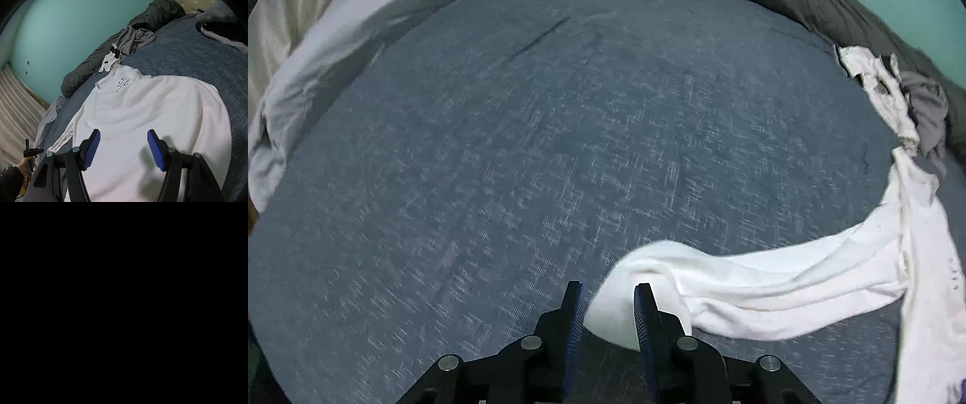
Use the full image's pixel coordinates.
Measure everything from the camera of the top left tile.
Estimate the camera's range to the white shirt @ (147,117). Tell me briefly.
That's 0.185 metres.
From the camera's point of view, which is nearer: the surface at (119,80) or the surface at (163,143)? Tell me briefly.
Closer: the surface at (163,143)
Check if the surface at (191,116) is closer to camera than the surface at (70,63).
Yes.
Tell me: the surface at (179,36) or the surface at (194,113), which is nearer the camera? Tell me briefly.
I'd say the surface at (194,113).
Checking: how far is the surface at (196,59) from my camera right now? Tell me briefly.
About 0.174 metres.
